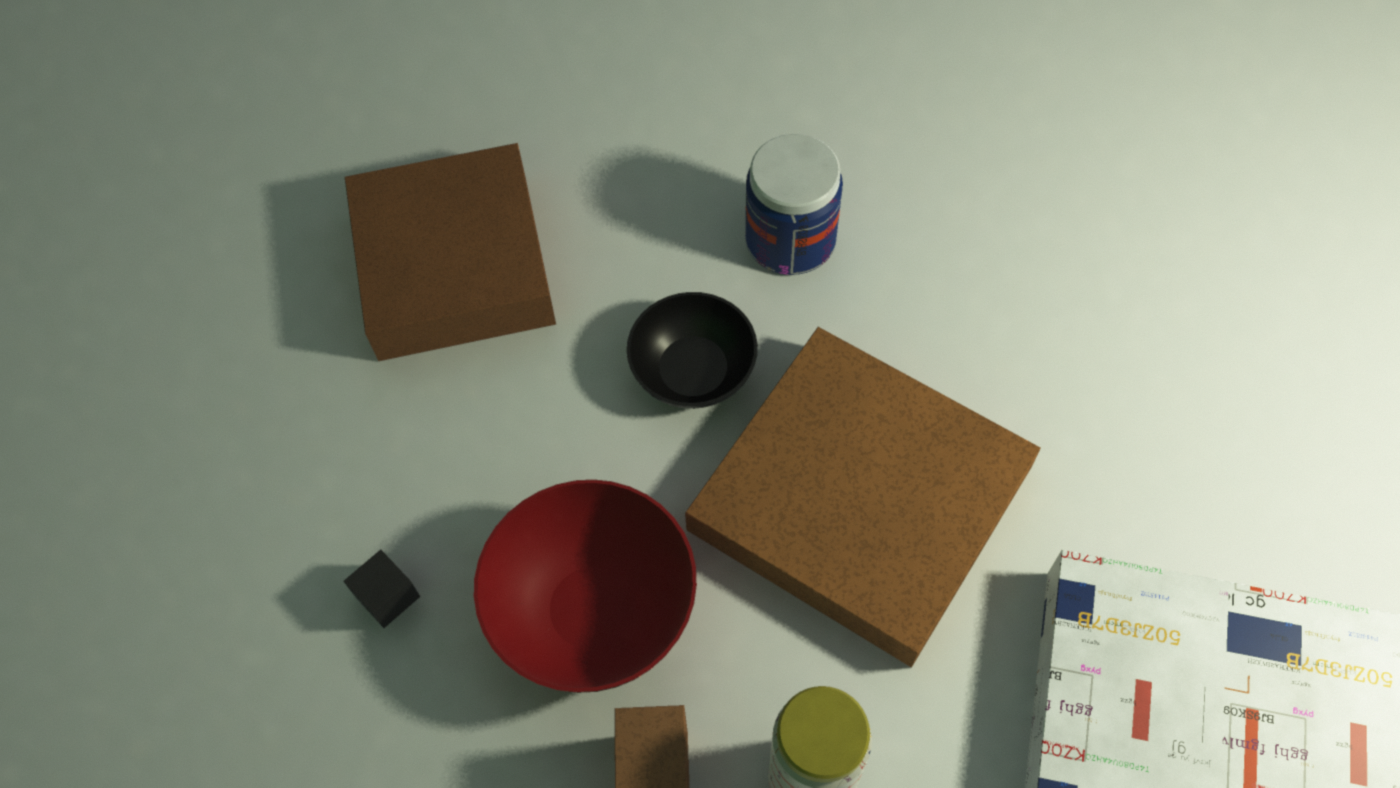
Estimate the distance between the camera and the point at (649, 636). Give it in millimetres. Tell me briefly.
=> 1058 mm, roughly.
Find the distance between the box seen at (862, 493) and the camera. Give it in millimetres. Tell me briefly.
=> Around 1082 mm.
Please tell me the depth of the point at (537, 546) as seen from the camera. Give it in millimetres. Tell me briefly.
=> Somewhere near 1084 mm.
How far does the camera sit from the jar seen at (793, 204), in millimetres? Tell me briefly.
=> 1131 mm from the camera.
